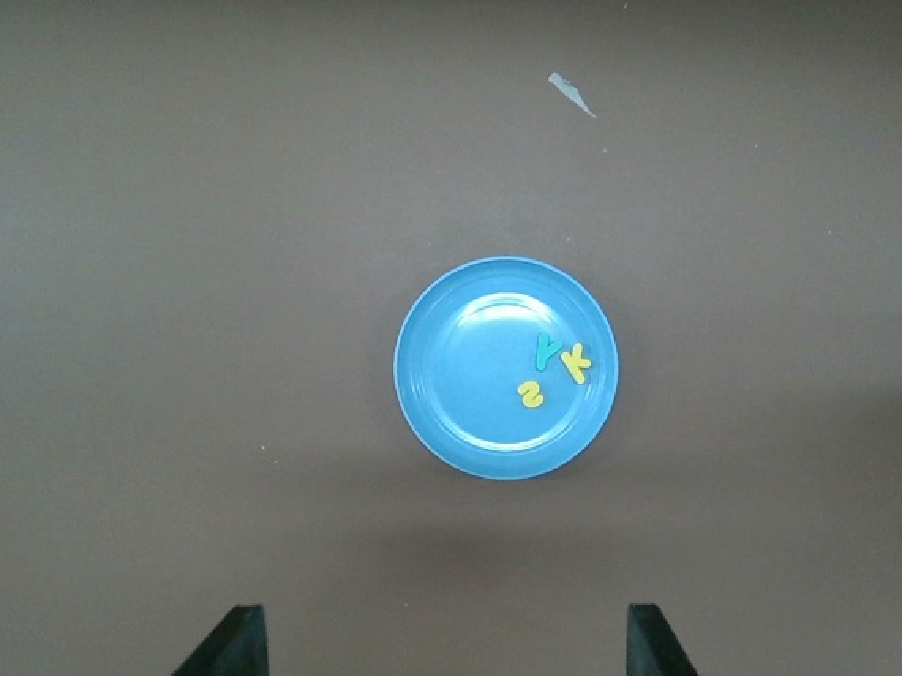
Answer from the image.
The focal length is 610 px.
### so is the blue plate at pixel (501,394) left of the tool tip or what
No.

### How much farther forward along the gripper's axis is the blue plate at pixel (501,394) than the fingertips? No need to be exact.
40 centimeters.

